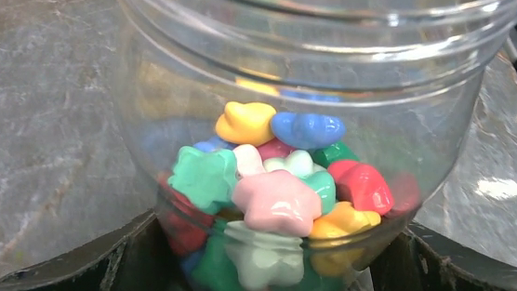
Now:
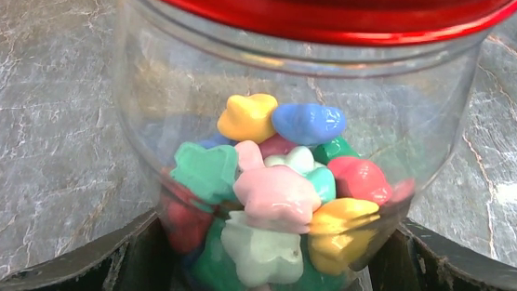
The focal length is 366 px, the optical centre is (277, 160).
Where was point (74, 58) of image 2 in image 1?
[41, 43]
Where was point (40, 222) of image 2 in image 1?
[6, 199]
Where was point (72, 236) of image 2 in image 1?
[39, 211]
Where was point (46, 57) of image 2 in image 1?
[13, 43]
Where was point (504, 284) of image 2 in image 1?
on the gripper
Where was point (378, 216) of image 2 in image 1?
moved
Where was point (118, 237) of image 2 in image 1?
on the gripper
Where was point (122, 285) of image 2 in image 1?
on the gripper
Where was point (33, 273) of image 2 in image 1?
on the gripper
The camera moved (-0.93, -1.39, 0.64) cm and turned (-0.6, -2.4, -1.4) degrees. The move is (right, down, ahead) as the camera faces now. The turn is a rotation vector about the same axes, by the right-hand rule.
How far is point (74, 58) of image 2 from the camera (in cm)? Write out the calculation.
Same point in image 1: (41, 43)
Lens distortion: small
Without the rotation = (41, 43) rotated by (0.6, 2.4, 1.4) degrees = (64, 36)
Shift in y = 36 − 58 = -22 px
Pixels from centre = 36 − 160 = -124 px
Depth = (focal length × move down − pixels from centre × move ahead) / shift = (366 × (-1.39) − (-124) × 0.64) / (-22) = (-508.74 − (-79.36)) / (-22) = -429.38 / (-22) = 19.5 cm
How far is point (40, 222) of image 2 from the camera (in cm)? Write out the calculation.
Same point in image 1: (6, 199)
Lens distortion: small
Without the rotation = (6, 199) rotated by (0.6, 2.4, 1.4) degrees = (28, 188)
Shift in y = 188 − 222 = -34 px
Pixels from centre = 188 − 160 = 28 px
Depth = (focal length × move down − pixels from centre × move ahead) / shift = (366 × (-1.39) − 28 × 0.64) / (-34) = (-508.74 − 17.92) / (-34) = -526.66 / (-34) = 15.5 cm
